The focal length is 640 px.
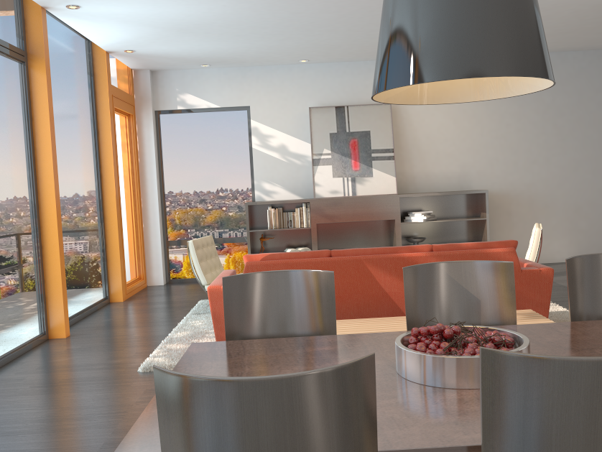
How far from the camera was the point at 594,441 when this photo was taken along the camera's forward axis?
4.13 ft

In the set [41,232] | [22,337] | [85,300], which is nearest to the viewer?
[22,337]

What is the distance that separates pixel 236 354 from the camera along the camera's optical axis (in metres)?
2.41

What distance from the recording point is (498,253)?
4672 mm

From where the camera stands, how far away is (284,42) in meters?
7.96

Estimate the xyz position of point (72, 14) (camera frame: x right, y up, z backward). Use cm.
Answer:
(-226, 209, -634)

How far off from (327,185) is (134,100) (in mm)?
3075

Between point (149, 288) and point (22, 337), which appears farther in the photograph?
point (149, 288)

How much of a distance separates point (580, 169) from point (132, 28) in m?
6.66

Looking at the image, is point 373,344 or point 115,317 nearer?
point 373,344

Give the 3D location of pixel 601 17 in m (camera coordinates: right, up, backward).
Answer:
(3.54, 2.46, -7.42)

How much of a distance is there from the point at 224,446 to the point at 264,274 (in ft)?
5.12

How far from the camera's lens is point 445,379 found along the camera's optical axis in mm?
1879

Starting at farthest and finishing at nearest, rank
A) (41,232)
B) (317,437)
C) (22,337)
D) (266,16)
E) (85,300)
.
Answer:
(85,300) → (266,16) → (41,232) → (22,337) → (317,437)

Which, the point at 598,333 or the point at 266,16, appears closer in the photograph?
the point at 598,333

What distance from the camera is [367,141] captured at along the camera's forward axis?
9227mm

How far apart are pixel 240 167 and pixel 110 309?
299 cm

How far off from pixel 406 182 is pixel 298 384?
846 centimetres

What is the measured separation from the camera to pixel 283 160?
9.48 m

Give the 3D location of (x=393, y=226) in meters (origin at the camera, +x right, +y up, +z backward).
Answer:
(1.29, 0.00, -8.86)

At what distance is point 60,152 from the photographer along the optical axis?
684cm

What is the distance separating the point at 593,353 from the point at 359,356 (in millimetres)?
799

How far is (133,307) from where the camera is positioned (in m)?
7.71
